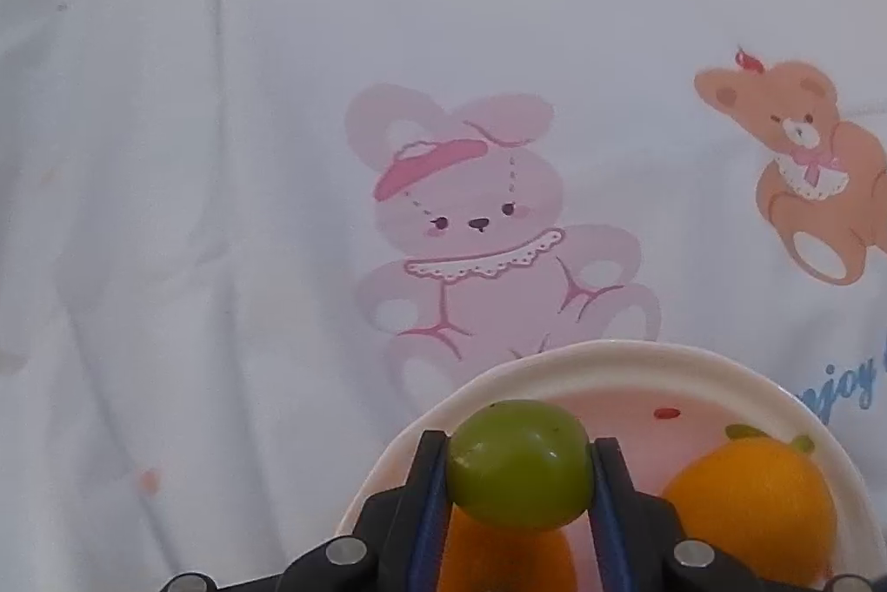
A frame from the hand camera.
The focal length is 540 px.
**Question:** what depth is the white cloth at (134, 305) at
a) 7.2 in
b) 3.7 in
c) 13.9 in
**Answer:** a)

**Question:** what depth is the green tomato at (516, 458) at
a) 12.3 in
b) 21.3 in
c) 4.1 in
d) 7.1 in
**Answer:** c)

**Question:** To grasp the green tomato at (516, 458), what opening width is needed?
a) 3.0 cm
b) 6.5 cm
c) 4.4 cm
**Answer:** a)

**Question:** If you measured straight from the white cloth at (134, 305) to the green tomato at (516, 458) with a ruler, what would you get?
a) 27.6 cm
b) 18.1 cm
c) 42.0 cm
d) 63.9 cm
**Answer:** b)

